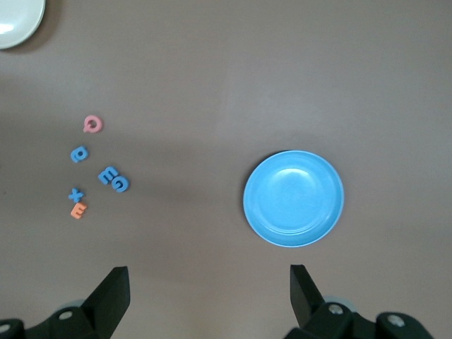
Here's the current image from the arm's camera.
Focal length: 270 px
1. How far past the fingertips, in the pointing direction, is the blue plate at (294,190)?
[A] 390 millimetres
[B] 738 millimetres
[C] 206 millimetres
A
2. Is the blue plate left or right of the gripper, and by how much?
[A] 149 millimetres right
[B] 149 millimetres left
A
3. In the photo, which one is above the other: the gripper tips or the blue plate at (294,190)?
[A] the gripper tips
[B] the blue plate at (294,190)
B
